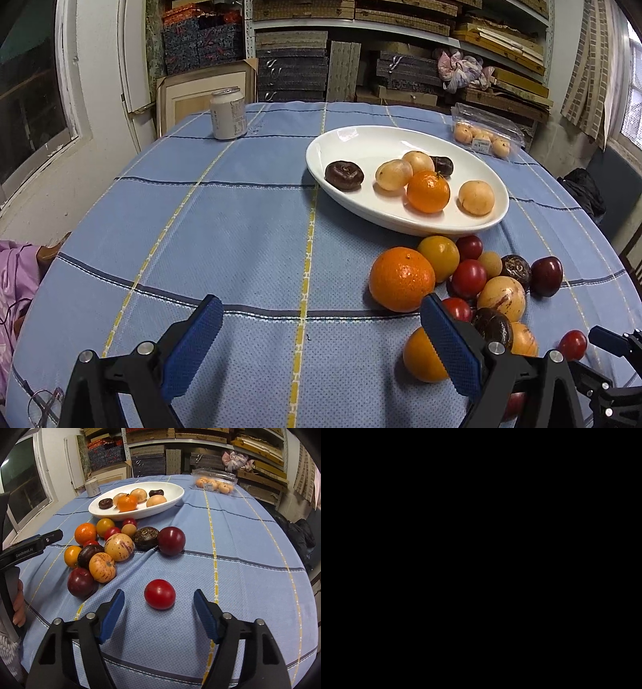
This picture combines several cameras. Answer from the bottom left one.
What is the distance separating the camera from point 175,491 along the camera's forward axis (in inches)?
12.01

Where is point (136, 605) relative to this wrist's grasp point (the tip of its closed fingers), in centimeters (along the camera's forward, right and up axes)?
(0.7, -2.7, -1.6)

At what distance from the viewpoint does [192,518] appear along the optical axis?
0.245 meters

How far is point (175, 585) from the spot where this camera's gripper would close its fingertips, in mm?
29

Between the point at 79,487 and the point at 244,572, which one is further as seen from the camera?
the point at 79,487

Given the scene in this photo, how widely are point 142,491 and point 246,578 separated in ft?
0.986

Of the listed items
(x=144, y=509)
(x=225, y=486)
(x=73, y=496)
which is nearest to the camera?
(x=144, y=509)

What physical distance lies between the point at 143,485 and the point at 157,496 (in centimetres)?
19.2

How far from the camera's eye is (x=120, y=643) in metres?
0.105

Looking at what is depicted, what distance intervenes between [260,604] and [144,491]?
1.120ft

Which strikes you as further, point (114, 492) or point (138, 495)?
point (114, 492)

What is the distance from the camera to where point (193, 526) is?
0.744ft

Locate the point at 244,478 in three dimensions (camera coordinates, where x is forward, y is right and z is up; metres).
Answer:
(0.835, 0.896, 0.848)

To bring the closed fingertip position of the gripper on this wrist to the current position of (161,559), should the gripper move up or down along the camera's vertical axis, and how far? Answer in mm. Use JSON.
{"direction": "up", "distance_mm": 38}

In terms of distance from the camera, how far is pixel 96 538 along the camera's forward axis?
0.219m

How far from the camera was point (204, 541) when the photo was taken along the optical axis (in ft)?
0.645

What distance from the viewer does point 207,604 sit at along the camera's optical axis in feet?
0.287

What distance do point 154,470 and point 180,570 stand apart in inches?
55.94

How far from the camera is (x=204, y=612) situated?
86 millimetres

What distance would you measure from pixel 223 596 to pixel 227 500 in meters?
0.329

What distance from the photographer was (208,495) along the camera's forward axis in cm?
34.1

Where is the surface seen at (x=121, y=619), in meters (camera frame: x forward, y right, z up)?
(0.124, -0.042, -0.068)

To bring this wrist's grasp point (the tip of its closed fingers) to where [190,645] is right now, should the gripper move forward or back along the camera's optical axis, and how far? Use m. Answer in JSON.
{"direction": "back", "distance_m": 0.029}

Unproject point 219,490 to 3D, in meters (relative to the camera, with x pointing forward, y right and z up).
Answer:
(0.362, 0.224, 0.255)

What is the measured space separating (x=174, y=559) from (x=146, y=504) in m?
0.145

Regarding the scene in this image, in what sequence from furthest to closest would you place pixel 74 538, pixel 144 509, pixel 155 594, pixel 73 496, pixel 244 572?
1. pixel 73 496
2. pixel 74 538
3. pixel 144 509
4. pixel 244 572
5. pixel 155 594

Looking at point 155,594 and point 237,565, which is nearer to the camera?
point 155,594
